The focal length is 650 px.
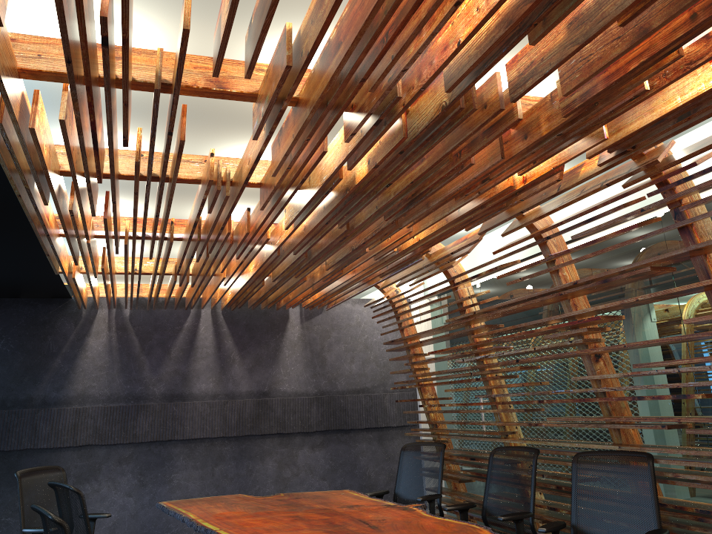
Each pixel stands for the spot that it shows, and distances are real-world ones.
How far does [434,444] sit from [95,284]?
419 cm

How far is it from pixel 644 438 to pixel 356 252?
9.78 feet

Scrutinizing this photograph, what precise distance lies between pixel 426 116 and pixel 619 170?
1568 millimetres

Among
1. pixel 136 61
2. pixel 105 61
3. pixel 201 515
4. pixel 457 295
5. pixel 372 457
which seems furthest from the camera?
pixel 372 457

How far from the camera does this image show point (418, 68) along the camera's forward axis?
111 inches

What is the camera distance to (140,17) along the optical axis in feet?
10.7

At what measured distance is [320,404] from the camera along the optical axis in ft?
30.8

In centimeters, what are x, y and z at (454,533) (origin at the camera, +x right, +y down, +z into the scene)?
(62, 165, 437)

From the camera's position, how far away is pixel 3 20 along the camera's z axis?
7.22 ft

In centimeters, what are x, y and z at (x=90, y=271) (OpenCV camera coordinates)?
(-266, 4, 665)

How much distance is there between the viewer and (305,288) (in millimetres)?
7818

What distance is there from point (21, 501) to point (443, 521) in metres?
3.43

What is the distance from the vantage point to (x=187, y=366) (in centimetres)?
894

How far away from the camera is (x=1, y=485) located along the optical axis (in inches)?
317

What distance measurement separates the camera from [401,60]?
8.68 ft

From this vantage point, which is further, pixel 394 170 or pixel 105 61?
pixel 394 170

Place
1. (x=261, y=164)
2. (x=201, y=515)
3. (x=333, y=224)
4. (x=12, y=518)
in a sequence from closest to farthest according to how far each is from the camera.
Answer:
(x=261, y=164) < (x=333, y=224) < (x=201, y=515) < (x=12, y=518)

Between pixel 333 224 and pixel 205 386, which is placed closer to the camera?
pixel 333 224

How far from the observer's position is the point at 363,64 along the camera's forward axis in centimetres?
269

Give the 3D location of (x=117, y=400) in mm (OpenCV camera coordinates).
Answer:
(-3007, 1646, 8600)

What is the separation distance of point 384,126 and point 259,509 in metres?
3.90

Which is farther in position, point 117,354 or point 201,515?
point 117,354

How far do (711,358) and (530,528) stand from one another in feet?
6.68
